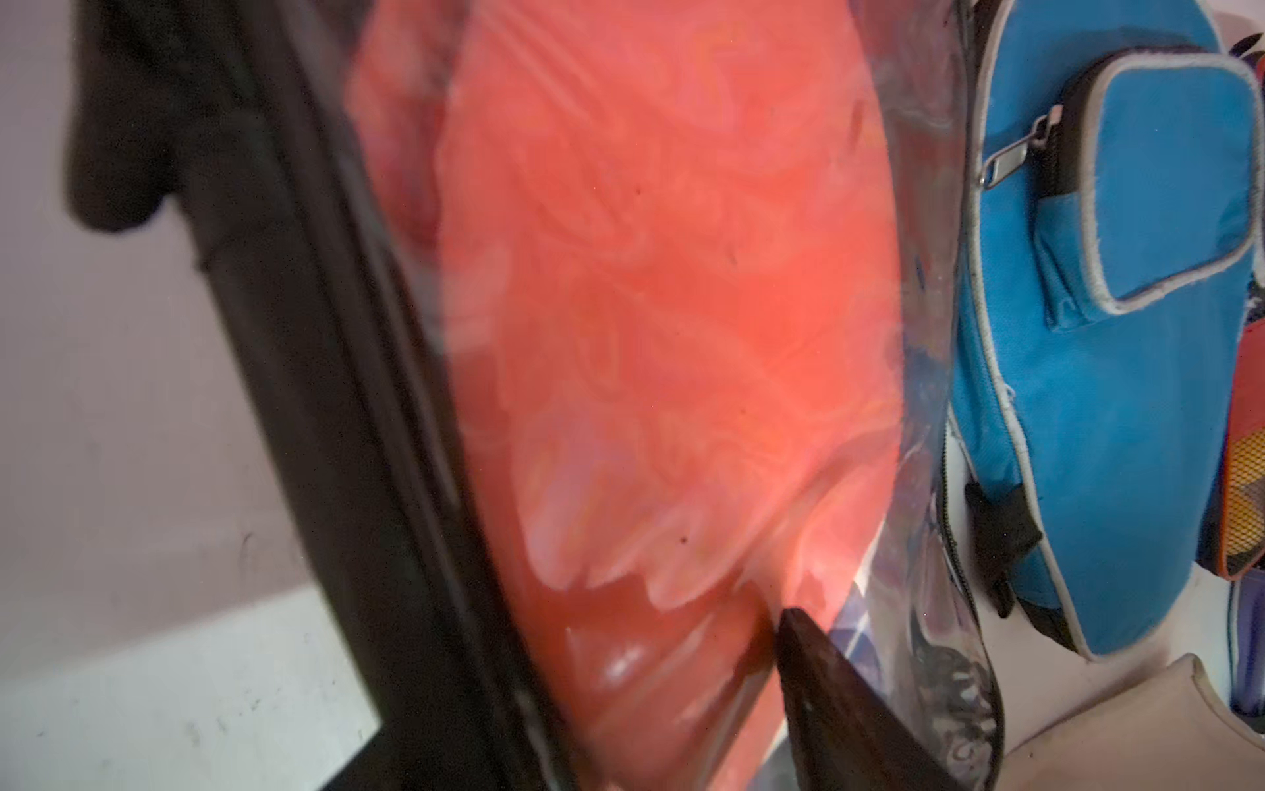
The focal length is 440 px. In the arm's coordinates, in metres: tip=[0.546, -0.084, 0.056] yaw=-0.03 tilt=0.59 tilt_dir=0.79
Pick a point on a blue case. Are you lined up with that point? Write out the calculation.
Blue case: at (1113, 202)
Where the gripper would land: (584, 570)
Gap right in the picture ≈ 0.191 m
Gap up in the picture ≈ 0.111 m
Picture right, in the arm's axes = (cos(yaw), sin(yaw)) = (cos(-0.03), sin(-0.03)) = (1.000, -0.030)
Picture up, in the arm's axes = (-sin(yaw), cos(yaw)) = (0.030, 1.000)
Move = gap right · picture right + gap up · picture up = 0.191 · (1.000, -0.030) + 0.111 · (0.030, 1.000) = (0.194, 0.105) m
Goal = tip + move = (0.546, -0.084) + (0.194, 0.105) = (0.740, 0.021) m
Length of the move = √(0.194² + 0.105²) = 0.221 m
Lined up (within 0.02 m)? 0.221 ≥ 0.02, so no
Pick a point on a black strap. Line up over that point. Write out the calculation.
Black strap: at (1008, 534)
Where the gripper would land: (584, 570)
Gap right in the picture ≈ 0.193 m
Gap up in the picture ≈ -0.016 m (measured parallel to the ground, though from here the point appears above the landing spot)
Picture right, in the arm's axes = (cos(yaw), sin(yaw)) = (cos(-0.03), sin(-0.03)) = (1.000, -0.030)
Picture up, in the arm's axes = (-sin(yaw), cos(yaw)) = (0.030, 1.000)
Move = gap right · picture right + gap up · picture up = 0.193 · (1.000, -0.030) + (-0.016) · (0.030, 1.000) = (0.193, -0.022) m
Goal = tip + move = (0.546, -0.084) + (0.193, -0.022) = (0.739, -0.106) m
Length of the move = √(0.193² + (-0.022)²) = 0.194 m
Lined up before the move (within 0.02 m)? 0.194 ≥ 0.02, so no
